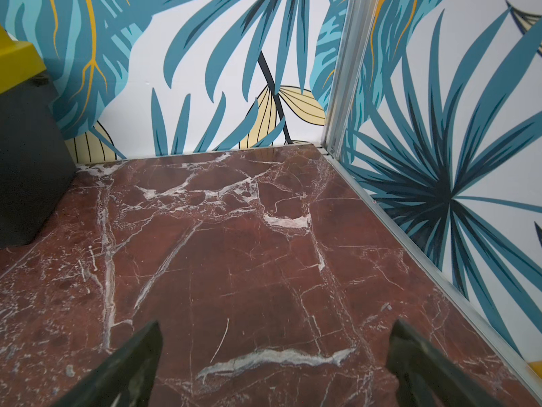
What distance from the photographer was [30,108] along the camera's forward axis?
251mm

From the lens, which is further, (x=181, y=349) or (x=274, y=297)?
(x=274, y=297)

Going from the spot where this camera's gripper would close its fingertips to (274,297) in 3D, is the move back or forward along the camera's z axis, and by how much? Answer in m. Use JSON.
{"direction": "forward", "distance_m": 0.133}

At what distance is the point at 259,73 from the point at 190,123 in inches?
6.02

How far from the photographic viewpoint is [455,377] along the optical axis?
64 mm

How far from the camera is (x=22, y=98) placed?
0.237 m

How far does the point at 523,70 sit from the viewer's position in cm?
21.1

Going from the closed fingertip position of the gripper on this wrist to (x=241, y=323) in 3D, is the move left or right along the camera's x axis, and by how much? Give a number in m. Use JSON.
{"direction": "left", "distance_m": 0.029}

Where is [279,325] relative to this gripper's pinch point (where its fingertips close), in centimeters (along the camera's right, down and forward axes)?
(0.6, 5.4, 11.4)

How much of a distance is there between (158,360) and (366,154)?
438 millimetres

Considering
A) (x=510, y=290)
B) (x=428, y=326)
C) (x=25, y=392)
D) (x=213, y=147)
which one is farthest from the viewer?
(x=213, y=147)

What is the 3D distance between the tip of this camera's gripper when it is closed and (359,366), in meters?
0.141

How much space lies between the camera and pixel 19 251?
0.812 feet

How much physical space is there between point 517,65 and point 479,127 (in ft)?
0.189

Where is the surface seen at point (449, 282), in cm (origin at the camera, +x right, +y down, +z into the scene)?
(24.7, 10.2, 31.2)

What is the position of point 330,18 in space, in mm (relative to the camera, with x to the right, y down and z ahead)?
(105, -301, 393)

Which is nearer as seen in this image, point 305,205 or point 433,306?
point 433,306

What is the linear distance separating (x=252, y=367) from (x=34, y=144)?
321 mm

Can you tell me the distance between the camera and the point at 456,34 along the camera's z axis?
26.1 cm

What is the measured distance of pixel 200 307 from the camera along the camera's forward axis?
0.217 m

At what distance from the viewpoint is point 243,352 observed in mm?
192

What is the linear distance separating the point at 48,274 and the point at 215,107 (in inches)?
12.67

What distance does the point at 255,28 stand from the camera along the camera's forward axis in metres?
0.371

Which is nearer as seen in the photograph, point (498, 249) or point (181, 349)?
point (181, 349)

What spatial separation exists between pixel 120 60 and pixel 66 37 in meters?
0.062

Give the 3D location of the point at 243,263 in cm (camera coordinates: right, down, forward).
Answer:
(-3.1, 6.1, 25.6)

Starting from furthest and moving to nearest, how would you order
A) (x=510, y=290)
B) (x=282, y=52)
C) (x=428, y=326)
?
(x=282, y=52)
(x=510, y=290)
(x=428, y=326)
